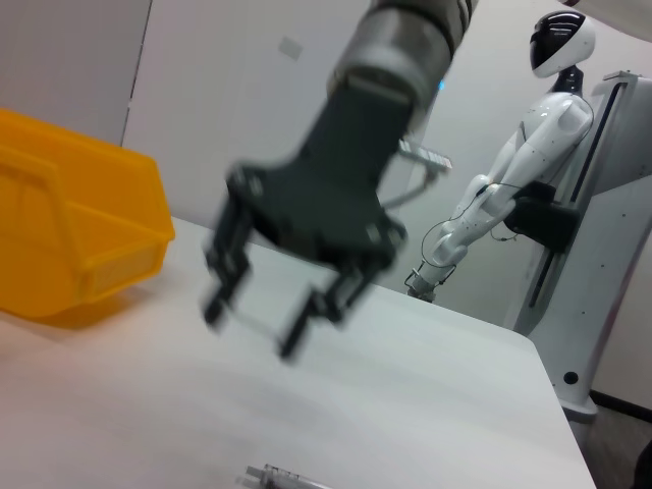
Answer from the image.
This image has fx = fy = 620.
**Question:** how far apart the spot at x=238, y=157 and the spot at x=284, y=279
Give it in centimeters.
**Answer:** Approx. 22.2 cm

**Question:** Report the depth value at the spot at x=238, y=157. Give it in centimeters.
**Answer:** Approx. 86.0 cm

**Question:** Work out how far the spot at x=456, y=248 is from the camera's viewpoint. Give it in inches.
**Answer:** Approx. 75.9 in

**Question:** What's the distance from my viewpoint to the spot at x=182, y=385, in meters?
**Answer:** Approx. 0.431 m

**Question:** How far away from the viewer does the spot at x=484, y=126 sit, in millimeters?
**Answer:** Approx. 2525 mm

